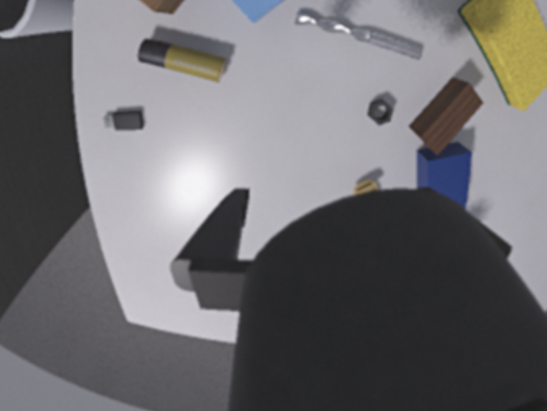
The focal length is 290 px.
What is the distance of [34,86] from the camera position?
1.244ft

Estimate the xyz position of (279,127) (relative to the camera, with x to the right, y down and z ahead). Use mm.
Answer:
(5, -66, 240)

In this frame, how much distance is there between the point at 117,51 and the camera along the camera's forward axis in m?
0.20

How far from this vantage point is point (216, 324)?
39.9cm

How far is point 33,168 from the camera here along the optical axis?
42.7 centimetres

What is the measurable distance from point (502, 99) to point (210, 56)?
10.82 inches

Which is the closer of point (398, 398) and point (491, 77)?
point (398, 398)

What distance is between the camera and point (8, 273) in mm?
374

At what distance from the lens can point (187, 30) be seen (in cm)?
19.6

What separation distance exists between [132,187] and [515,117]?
408mm

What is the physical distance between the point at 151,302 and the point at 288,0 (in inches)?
15.90

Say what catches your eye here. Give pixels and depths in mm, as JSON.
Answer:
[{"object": "nut", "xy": [385, 116], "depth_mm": 225}, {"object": "plug", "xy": [125, 121], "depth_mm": 232}, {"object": "battery", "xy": [182, 59], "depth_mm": 191}, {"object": "block", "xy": [447, 114], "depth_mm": 197}]

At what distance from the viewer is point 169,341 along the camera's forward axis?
6.313 ft

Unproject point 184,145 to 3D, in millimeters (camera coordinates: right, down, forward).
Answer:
(-81, -53, 252)

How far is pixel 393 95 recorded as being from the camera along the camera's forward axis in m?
0.22

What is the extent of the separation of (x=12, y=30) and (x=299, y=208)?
350 mm
